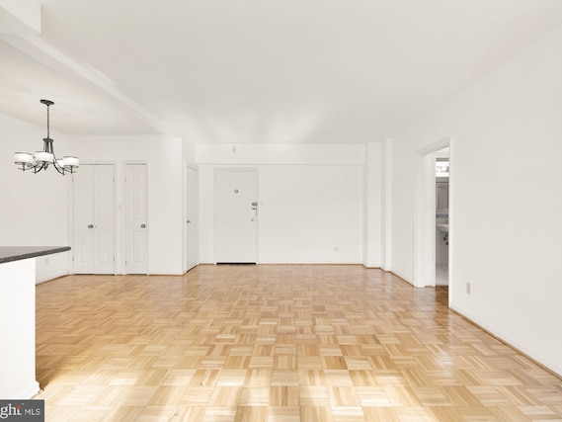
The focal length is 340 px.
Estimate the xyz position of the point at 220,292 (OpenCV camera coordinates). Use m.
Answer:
(-0.85, 1.15, 4.88)

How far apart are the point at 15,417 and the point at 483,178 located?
4058mm

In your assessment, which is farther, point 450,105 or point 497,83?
point 450,105

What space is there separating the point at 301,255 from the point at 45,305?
14.7ft

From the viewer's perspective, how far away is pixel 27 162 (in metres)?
4.19

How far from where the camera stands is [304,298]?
4488 mm

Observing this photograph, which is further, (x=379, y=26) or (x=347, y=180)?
(x=347, y=180)

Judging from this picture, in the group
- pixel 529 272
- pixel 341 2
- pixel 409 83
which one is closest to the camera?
pixel 341 2

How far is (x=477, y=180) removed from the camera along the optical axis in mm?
3454

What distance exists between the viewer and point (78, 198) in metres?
6.23

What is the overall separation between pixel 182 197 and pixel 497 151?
4.90 meters

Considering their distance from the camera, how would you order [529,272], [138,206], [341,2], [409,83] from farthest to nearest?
[138,206]
[409,83]
[529,272]
[341,2]

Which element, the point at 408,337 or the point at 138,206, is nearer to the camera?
the point at 408,337

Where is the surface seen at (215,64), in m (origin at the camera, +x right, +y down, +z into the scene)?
(-0.60, -1.36, 3.18)

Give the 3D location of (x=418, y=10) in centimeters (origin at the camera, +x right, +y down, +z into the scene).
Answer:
(93, -135, 226)

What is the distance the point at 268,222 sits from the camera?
7259mm

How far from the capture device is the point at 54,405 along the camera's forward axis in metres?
2.09

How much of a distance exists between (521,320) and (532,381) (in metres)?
0.61

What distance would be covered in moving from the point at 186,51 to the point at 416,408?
3.14m

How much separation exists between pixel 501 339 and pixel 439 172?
444 cm

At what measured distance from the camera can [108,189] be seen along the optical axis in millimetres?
6207

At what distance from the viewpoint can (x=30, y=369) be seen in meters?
2.20

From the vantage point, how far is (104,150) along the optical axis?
6181 mm
